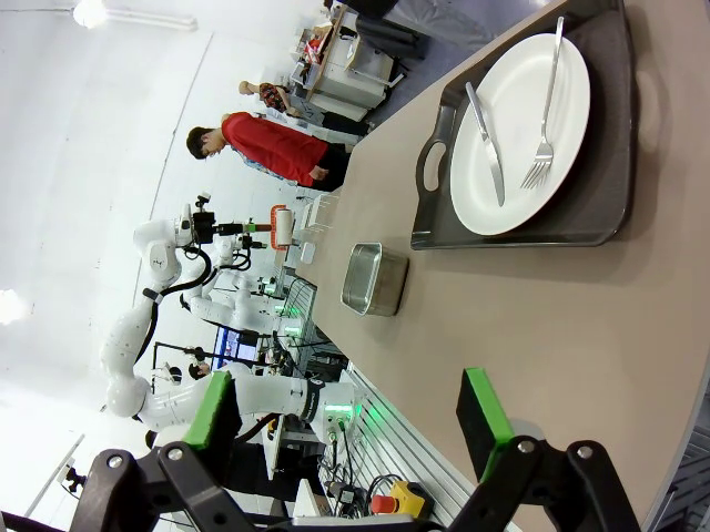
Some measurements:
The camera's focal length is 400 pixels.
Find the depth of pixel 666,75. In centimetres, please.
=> Around 24.1 cm.
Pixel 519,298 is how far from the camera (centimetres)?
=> Around 39.2 cm.
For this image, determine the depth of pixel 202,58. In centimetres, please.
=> Around 433.7 cm.
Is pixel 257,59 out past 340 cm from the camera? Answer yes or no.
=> Yes.
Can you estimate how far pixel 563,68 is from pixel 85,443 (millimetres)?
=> Around 4830 mm.
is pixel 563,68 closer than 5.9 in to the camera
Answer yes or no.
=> No.
